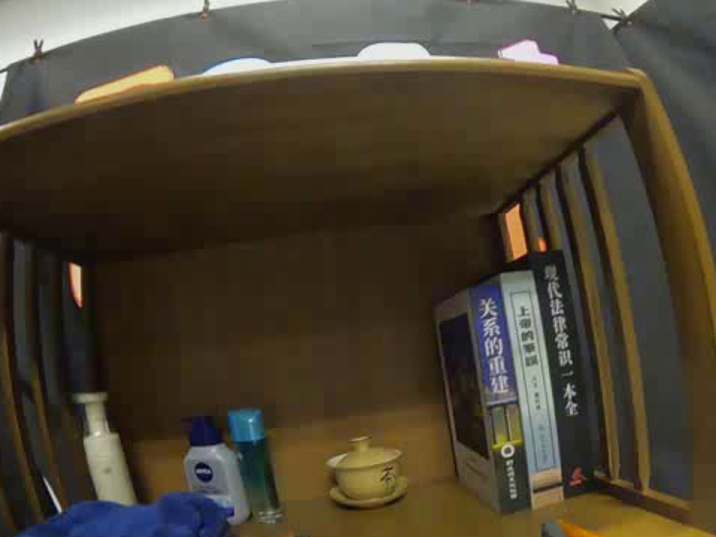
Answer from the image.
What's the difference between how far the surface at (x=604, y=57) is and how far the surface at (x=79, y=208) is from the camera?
Around 78.1cm
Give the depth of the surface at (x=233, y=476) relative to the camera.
Around 46.4cm
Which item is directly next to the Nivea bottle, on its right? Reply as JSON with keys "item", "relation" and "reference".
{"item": "teal bottle", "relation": "right of", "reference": "Nivea bottle"}
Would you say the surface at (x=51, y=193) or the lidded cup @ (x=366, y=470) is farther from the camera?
The lidded cup @ (x=366, y=470)
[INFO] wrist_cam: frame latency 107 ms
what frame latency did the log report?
107 ms
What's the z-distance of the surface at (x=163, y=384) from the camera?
Around 56.4cm
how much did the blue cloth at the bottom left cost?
Can't tell from the photo.
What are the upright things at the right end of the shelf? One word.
Books
